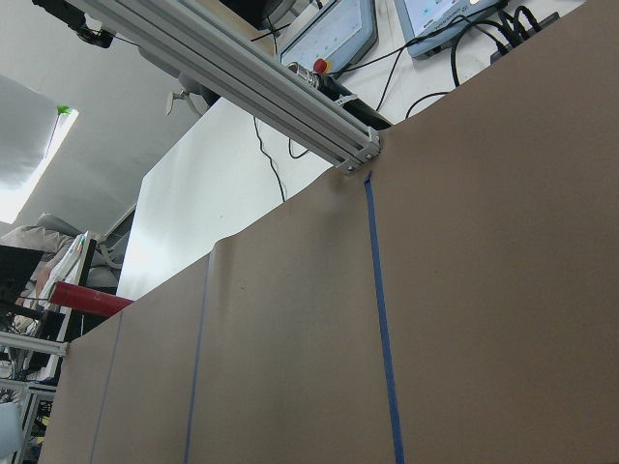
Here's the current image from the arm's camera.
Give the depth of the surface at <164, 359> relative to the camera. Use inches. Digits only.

33.4

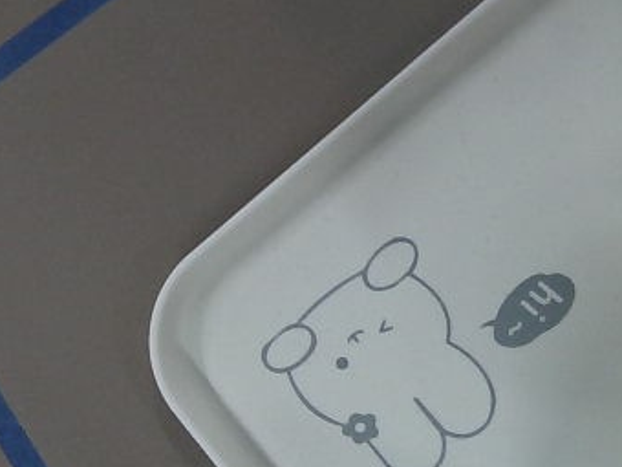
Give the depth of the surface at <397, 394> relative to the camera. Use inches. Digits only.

10.3

